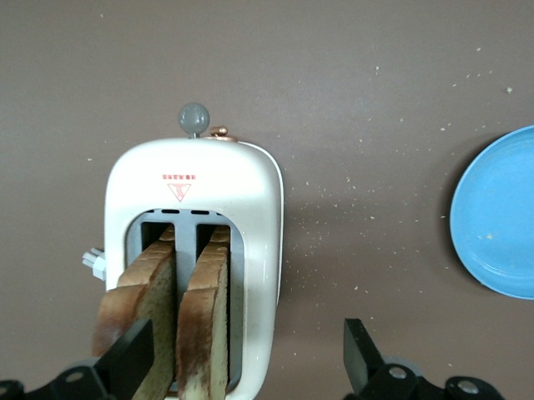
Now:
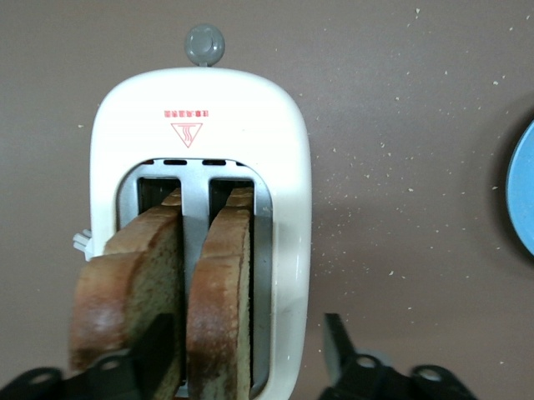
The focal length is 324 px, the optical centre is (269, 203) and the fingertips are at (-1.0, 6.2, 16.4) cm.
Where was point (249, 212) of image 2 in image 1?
[227, 248]
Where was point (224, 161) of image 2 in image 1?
[208, 211]
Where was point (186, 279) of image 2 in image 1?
[178, 300]
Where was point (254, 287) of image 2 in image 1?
[231, 306]
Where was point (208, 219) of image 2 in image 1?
[195, 254]
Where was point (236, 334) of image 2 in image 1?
[209, 345]
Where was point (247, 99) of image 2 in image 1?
[225, 166]
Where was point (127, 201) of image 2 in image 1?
[133, 239]
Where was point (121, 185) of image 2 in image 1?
[128, 228]
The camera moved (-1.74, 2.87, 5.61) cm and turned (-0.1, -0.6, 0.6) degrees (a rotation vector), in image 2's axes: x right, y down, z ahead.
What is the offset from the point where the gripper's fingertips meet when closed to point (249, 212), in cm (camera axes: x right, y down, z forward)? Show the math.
Match in image 1: (227, 248)
Lens distortion: small
With the camera's turn undone = (227, 248) rotated by (0.1, 0.6, -0.6) degrees = (231, 248)
Disparity in y = 248 - 212 = 36 px
Pixels from centre = 248 - 203 = 45 px
Depth = (focal length · move down - pixels from centre · move ahead) / disparity = (324 · 2.87 - 45 · 5.61) / 36 = (929.88 - 252.45) / 36 = 677.43 / 36 = 18.8 cm
Right of the camera = (x - centre x) · depth / focal length = (249 - 269) · 18.8 / 324 = -1.2 cm
Down from the camera = (y - centre y) · depth / focal length = (212 - 203) · 18.8 / 324 = 0.5 cm
Offset = (right, down, depth) - fingertips = (-1.2, 0.5, 18.8) - (-1.0, 6.2, 16.4) = (-0.2, -5.7, 2.4) cm
Between the fingers? no
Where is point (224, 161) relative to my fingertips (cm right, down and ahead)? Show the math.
Match in image 1: (208, 211)
Lens distortion: small
With the camera's turn undone = (208, 211) rotated by (0.1, 0.6, -0.6) degrees = (212, 211)
Disparity in y = 211 - 161 = 50 px
Pixels from centre = 211 - 203 = 8 px
Depth = (focal length · move down - pixels from centre · move ahead) / disparity = (324 · 2.87 - 8 · 5.61) / 50 = (929.88 - 44.88) / 50 = 885 / 50 = 17.7 cm
Right of the camera = (x - centre x) · depth / focal length = (224 - 269) · 17.7 / 324 = -2.5 cm
Down from the camera = (y - centre y) · depth / focal length = (161 - 203) · 17.7 / 324 = -2.3 cm
Offset = (right, down, depth) - fingertips = (-2.5, -2.3, 17.7) - (-1.0, 6.2, 16.4) = (-1.5, -8.5, 1.3) cm
Between the fingers? no
